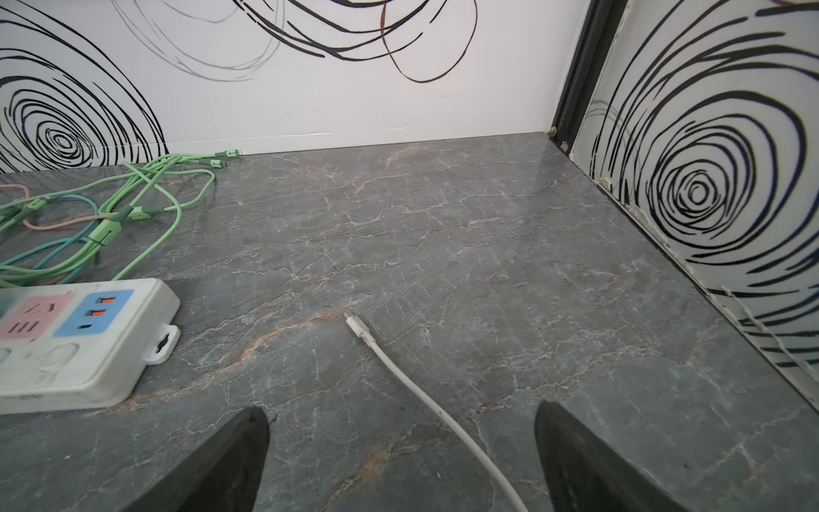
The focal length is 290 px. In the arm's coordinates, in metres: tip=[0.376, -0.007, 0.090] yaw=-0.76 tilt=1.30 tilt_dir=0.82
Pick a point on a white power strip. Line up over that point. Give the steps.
White power strip: pixel (83, 335)
Spot straight below the gripper: (404, 479)
Offset right in the image ≈ -0.204 m
Offset up in the image ≈ 0.068 m
Image right, in the arm's axes = (cos(yaw), sin(yaw)) = (cos(-0.76), sin(-0.76)) = (0.725, -0.689)
Image up, in the arm's axes = (-sin(yaw), cos(yaw)) = (0.689, 0.725)
Move = offset right × image right + offset up × image up = -0.204 × (0.725, -0.689) + 0.068 × (0.689, 0.725) = (-0.101, 0.190) m
Goal = tip + move = (0.376, -0.007) + (-0.101, 0.190) = (0.275, 0.183) m
Distance to move = √((-0.101)² + 0.190²) = 0.215 m
Lined up to begin with (within 0.02 m)? 0.215 ≥ 0.02, so no
